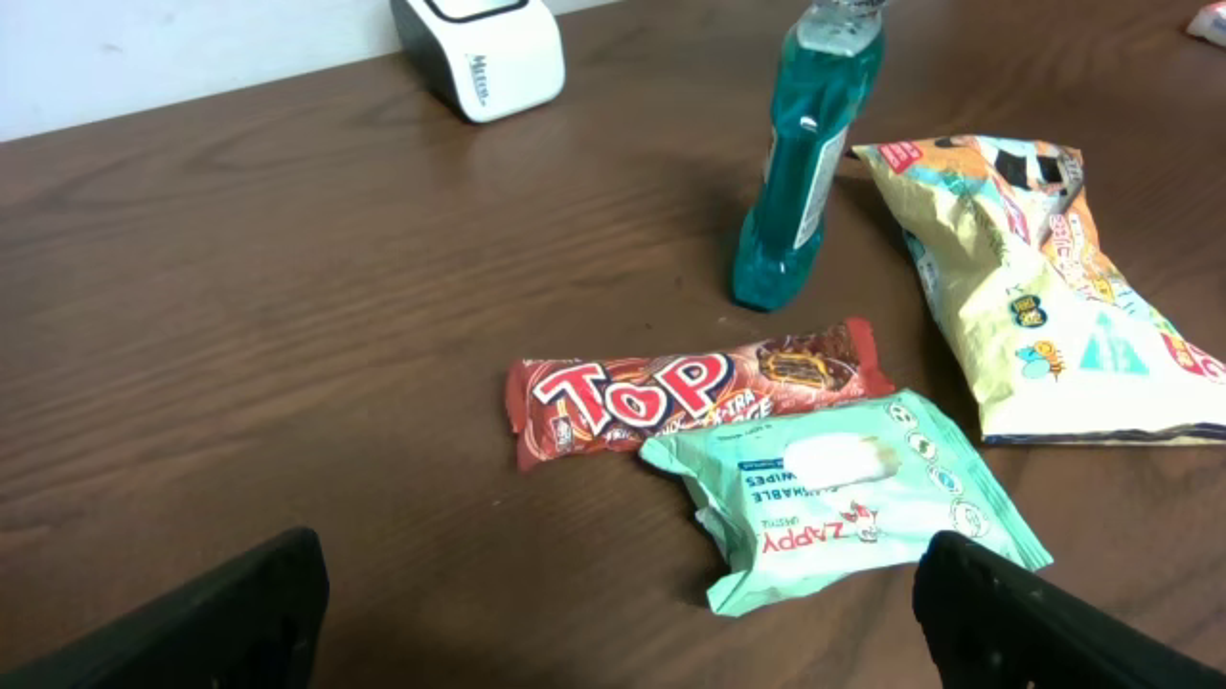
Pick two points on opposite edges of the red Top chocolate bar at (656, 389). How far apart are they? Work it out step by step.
Physical size ~ 16.7 cm
Opposite edges: (510, 417), (874, 349)
Size in pixels = sqrt((874 - 510)**2 + (417 - 349)**2) = 370 px
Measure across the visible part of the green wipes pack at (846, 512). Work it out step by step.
Physical size ~ 6.1 cm
Opposite edges: (831, 410), (855, 571)
Size in pixels = sqrt((855 - 831)**2 + (571 - 410)**2) = 163 px
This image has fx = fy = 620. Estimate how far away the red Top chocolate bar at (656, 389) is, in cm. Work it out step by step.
Distance from the camera = focal length * physical size / size in pixels = 620 * 16.7 / 370 = 28.0 cm
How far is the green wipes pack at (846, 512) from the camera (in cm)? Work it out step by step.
Distance from the camera = focal length * physical size / size in pixels = 620 * 6.1 / 163 = 23.2 cm
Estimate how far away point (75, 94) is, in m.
0.431
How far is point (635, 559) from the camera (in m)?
0.235
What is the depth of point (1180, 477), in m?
0.263
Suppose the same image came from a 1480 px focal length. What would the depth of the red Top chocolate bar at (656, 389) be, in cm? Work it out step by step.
Distance from the camera = focal length * physical size / size in pixels = 1480 * 16.7 / 370 = 66.8 cm
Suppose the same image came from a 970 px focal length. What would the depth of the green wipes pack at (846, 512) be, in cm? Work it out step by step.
Distance from the camera = focal length * physical size / size in pixels = 970 * 6.1 / 163 = 36.3 cm
